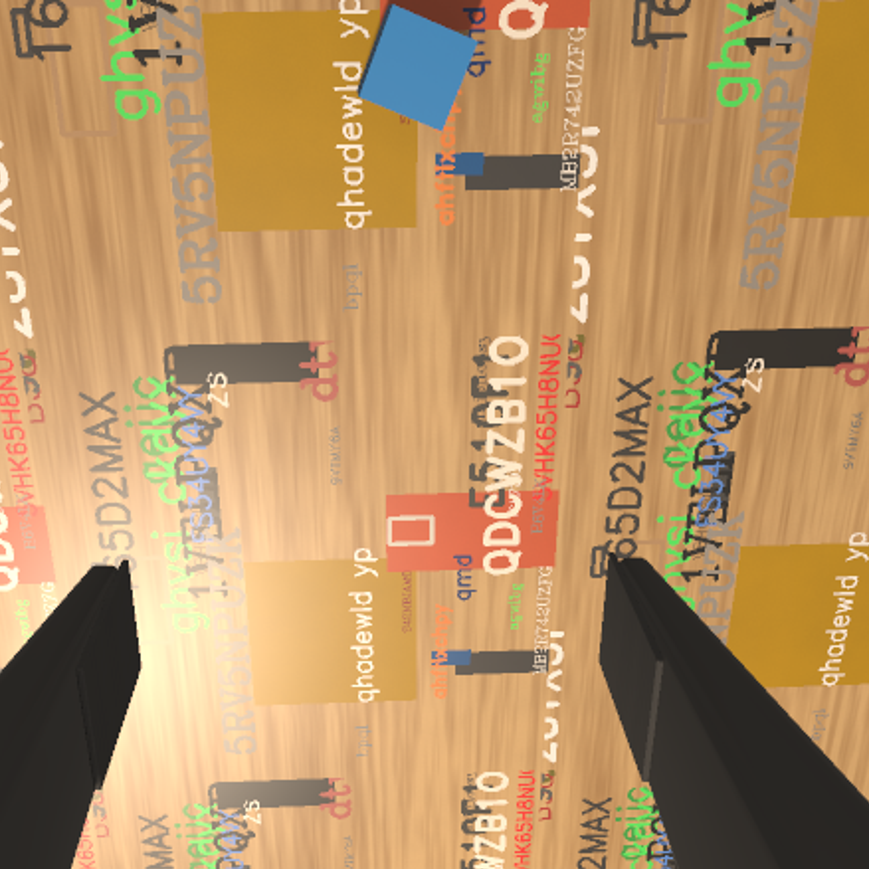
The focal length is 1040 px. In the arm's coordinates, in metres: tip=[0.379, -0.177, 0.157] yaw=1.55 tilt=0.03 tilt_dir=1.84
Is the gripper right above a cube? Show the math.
Cube: pixel (416, 68)
Going straight down, the gripper lands at: (345, 243)
Offset right in the picture ≈ 0.023 m
Offset up in the picture ≈ 0.058 m
Picture right, in the arm's axes = (cos(yaw), sin(yaw)) = (cos(1.55), sin(1.55)) = (0.021, 1.000)
Picture up, in the arm's axes = (-sin(yaw), cos(yaw)) = (-1.000, 0.021)
Move = offset right * picture right + offset up * picture up = 0.023 * (0.021, 1.000) + 0.058 * (-1.000, 0.021) = (-0.058, 0.024) m
Target = tip + move = (0.379, -0.177) + (-0.058, 0.024) = (0.321, -0.153) m
Distance to move = sqrt((-0.058)^2 + 0.024^2) = 0.063 m
Lined up (within 0.02 m)? 0.063 >= 0.02, so no
